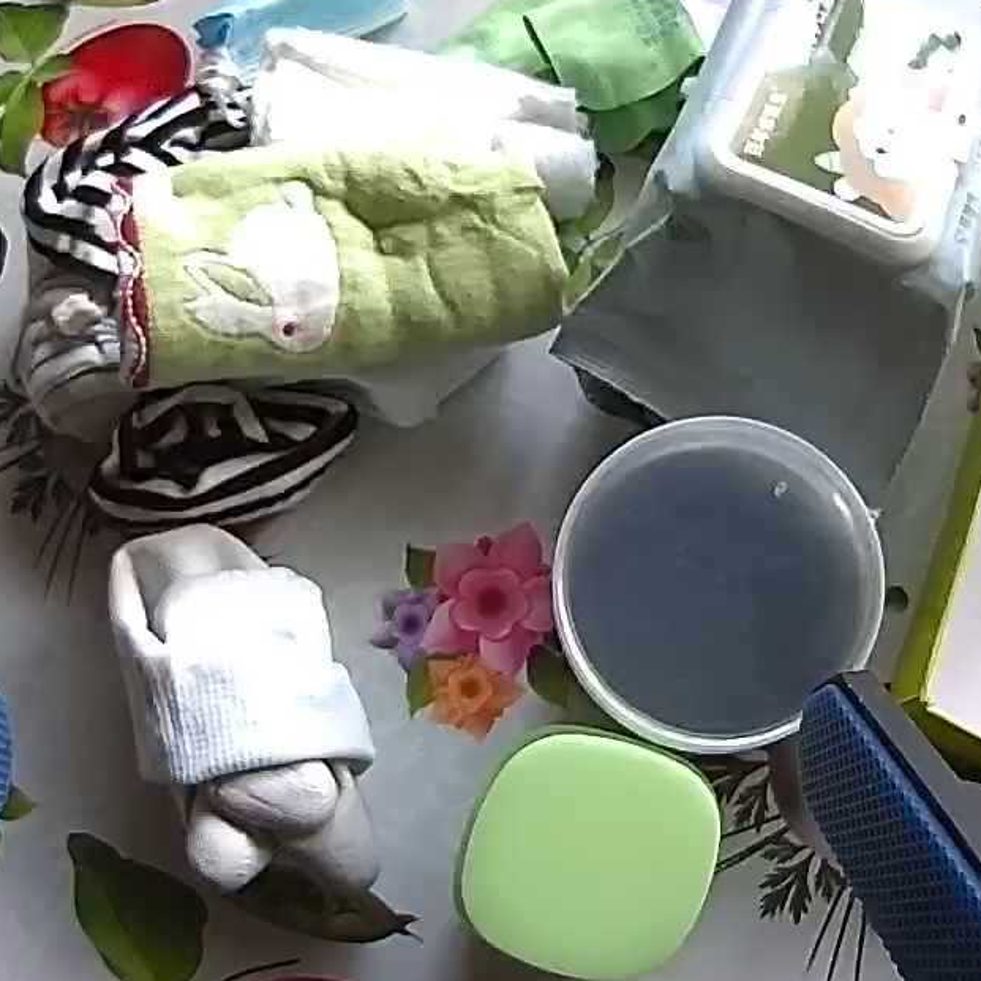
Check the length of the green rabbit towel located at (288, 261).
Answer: 10.6 centimetres
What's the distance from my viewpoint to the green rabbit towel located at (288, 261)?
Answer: 22.6 centimetres
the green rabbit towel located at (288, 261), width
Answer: 5.6 centimetres
